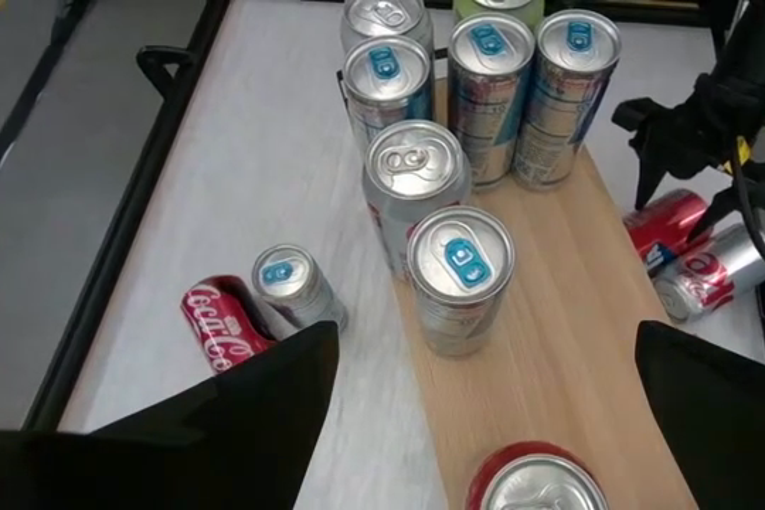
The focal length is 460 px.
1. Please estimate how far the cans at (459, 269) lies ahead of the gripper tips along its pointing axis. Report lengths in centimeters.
10.8
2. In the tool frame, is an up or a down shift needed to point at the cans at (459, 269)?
down
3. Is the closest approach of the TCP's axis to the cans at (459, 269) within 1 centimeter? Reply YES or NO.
NO
